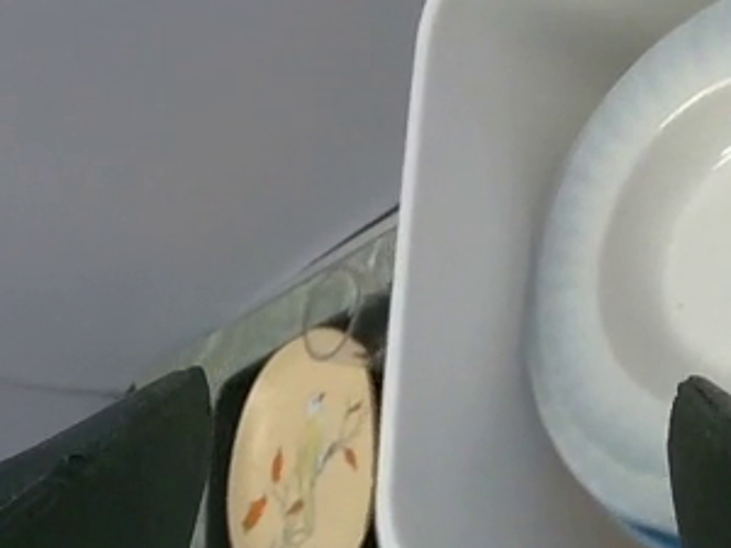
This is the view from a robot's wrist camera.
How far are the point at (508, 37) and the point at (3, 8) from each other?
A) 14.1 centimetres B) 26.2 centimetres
B

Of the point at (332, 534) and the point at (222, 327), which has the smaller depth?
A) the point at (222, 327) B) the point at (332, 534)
B

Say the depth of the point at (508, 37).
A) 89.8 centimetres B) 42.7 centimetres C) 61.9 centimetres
B

